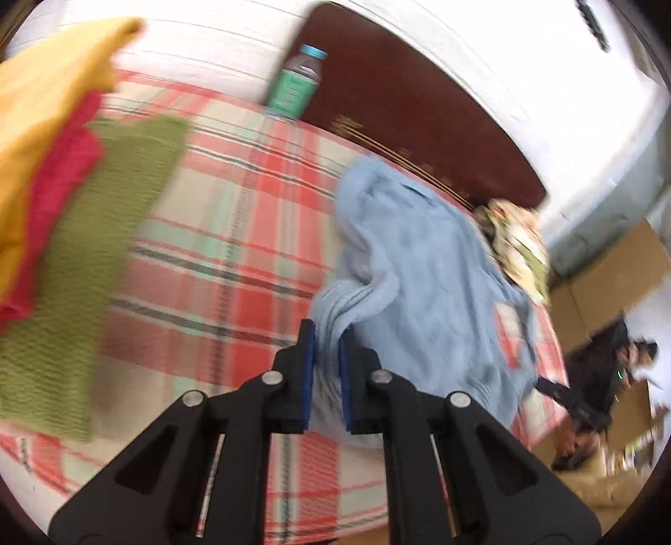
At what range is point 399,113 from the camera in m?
0.429

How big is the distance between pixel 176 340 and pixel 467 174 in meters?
0.657

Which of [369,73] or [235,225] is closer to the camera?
[235,225]

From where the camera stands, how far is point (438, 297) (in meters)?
0.272

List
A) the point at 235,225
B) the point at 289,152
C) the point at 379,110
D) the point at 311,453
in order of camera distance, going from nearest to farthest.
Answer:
the point at 311,453 → the point at 235,225 → the point at 289,152 → the point at 379,110

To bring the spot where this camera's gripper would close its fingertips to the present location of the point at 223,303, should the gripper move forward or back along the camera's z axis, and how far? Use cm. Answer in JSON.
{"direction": "forward", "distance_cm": 5.2}

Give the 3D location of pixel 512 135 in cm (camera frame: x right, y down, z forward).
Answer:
(45.1, -31.6, 44.5)

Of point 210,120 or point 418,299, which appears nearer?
point 418,299

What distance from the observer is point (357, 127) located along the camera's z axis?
456 millimetres

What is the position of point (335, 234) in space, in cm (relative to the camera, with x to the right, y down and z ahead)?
(1.0, -3.4, 28.4)

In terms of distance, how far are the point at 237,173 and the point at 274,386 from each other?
0.256 metres

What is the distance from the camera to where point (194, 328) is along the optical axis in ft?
0.525

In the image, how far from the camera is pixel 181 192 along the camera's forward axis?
217 millimetres

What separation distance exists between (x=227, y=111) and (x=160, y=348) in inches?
14.41

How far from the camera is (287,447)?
0.142 metres

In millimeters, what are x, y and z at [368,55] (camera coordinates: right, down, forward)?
(75, -370, 340)

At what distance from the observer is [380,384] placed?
73 mm

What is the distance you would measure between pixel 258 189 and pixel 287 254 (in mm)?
88

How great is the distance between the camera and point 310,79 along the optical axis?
0.356 m

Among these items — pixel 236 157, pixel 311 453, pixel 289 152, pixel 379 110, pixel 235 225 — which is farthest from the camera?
pixel 379 110

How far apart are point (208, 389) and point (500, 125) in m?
0.685

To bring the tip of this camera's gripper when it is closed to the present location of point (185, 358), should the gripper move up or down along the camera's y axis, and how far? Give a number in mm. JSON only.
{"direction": "down", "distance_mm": 26}

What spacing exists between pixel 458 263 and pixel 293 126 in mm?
346

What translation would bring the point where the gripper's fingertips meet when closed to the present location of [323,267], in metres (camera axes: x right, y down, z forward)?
(-0.003, -0.033, 0.119)

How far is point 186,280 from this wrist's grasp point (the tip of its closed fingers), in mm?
118

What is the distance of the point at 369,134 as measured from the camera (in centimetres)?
46.8
